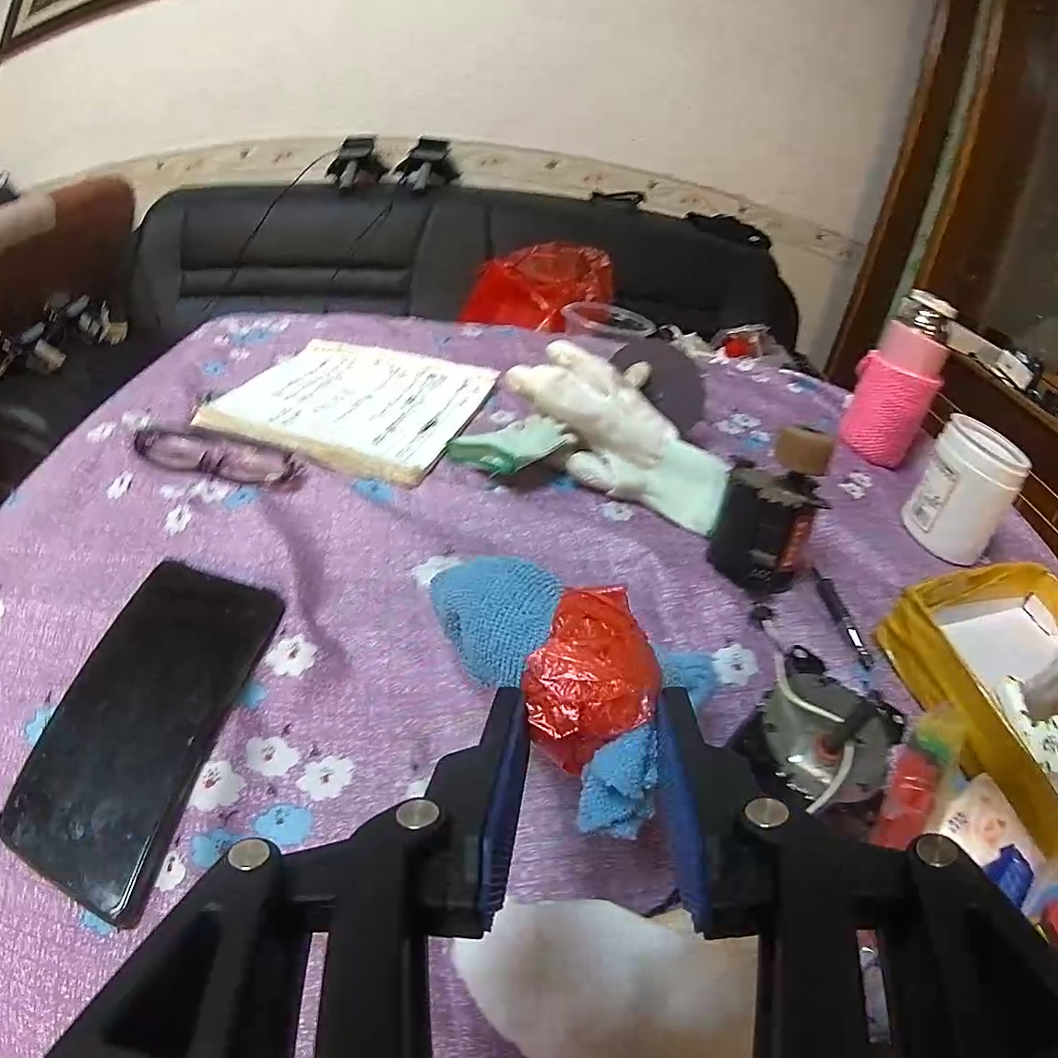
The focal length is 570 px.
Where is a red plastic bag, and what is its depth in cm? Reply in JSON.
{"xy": [591, 683], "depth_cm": 11.4}
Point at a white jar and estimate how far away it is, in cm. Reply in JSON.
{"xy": [975, 474], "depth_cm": 36.9}
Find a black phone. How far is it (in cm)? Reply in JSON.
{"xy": [166, 658], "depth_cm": 18.4}
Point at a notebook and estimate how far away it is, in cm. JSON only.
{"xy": [365, 411], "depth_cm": 38.2}
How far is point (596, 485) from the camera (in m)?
0.363
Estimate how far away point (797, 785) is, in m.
0.167
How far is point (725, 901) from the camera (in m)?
0.064
